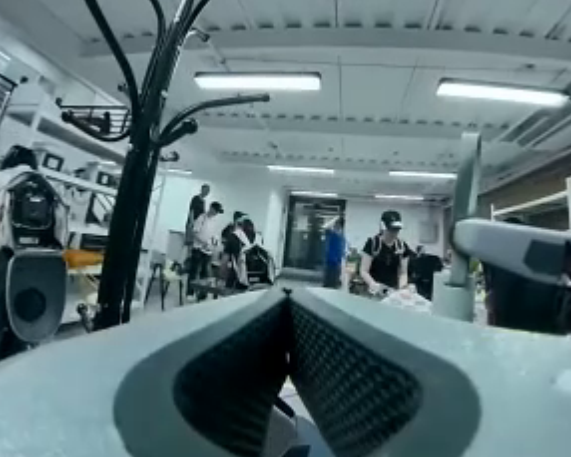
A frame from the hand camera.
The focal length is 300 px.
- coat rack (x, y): x=132, y=158
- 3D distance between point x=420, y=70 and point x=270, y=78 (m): 1.3
